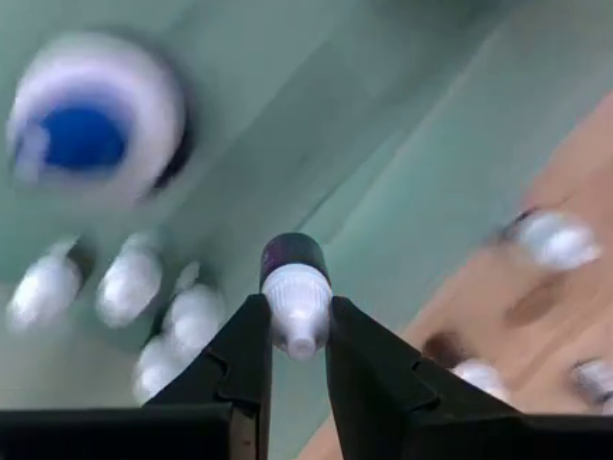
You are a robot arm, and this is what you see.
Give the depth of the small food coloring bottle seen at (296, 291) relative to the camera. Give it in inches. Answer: Approx. 4.0 in
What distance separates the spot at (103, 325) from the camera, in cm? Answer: Approx. 18.7 cm
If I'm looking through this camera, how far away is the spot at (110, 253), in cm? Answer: Approx. 17.9 cm
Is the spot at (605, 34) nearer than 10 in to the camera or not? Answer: Yes
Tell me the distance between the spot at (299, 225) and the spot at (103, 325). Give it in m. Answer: Approx. 0.094 m
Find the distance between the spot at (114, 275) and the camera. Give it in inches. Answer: Approx. 6.2 in
